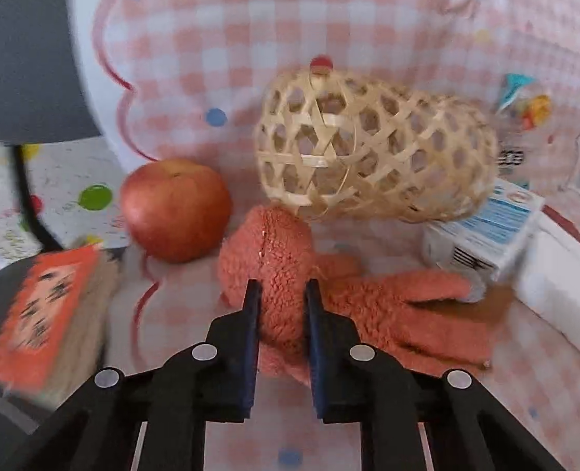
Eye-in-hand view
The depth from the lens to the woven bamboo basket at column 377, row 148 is 11.8 centimetres.
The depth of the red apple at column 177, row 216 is 19.1 centimetres.
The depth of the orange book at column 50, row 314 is 14.6 centimetres.
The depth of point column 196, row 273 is 21.1 centimetres.
